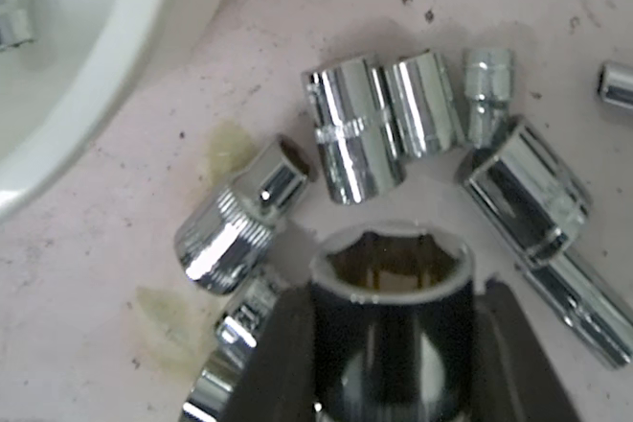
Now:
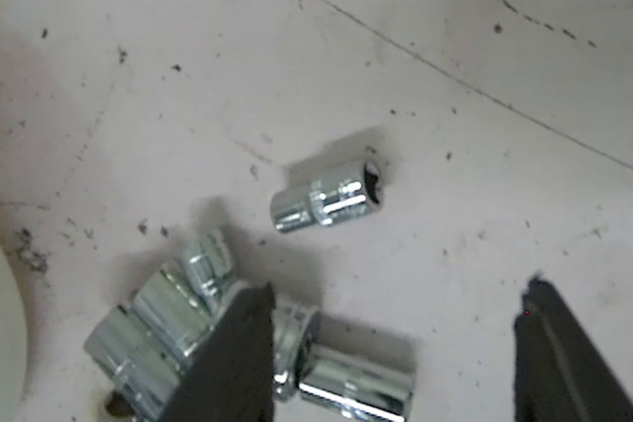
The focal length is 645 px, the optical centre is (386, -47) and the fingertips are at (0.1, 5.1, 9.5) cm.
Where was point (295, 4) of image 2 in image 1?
out of view
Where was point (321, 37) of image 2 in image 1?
out of view
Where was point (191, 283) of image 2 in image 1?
[463, 86]
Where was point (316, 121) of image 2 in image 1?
out of view
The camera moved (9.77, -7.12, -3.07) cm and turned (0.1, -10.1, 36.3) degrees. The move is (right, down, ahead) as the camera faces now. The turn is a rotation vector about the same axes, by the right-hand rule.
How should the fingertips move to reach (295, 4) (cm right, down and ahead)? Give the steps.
Same point in image 1: out of view, so can't triangulate
Estimated depth ≈ 15.8 cm
Right of the camera ≈ -2.2 cm
Down from the camera ≈ 1.1 cm
From the fingertips = (right, down, depth) − fingertips = (-2.2, 1.1, 15.8) − (0.1, 5.1, 9.5) = (-2.3, -4.0, 6.3) cm
Is that point where the fingertips would close? no
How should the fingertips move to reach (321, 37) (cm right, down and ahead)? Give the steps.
Same point in image 1: out of view, so can't triangulate
Estimated depth ≈ 15.6 cm
Right of the camera = (x − centre x) × depth / focal length = (321 − 386) × 15.6 / 645 = -1.6 cm
Down from the camera = (y − centre y) × depth / focal length = (37 − (-47)) × 15.6 / 645 = 2.0 cm
From the fingertips = (right, down, depth) − fingertips = (-1.6, 2.0, 15.6) − (0.1, 5.1, 9.5) = (-1.7, -3.1, 6.1) cm
Is that point where the fingertips would close? no
